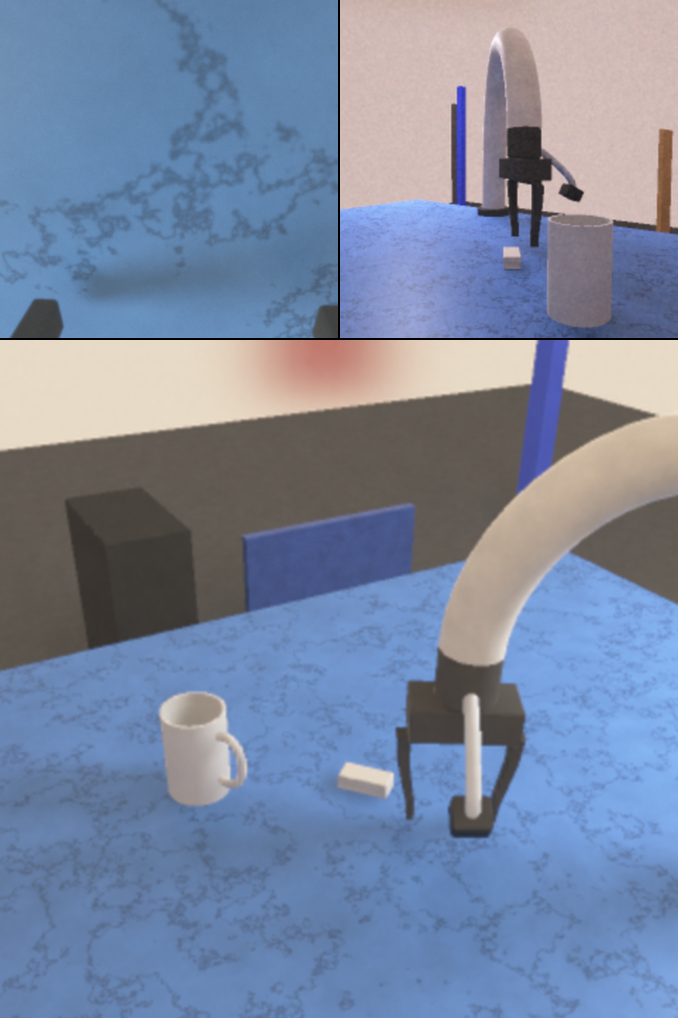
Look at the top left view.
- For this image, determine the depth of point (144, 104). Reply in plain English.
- It's 89 millimetres away.
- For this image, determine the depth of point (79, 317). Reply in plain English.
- It's 129 millimetres away.
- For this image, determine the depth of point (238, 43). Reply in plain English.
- It's 81 millimetres away.
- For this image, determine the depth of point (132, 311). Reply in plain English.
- It's 126 millimetres away.
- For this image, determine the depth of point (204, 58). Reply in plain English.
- It's 83 millimetres away.
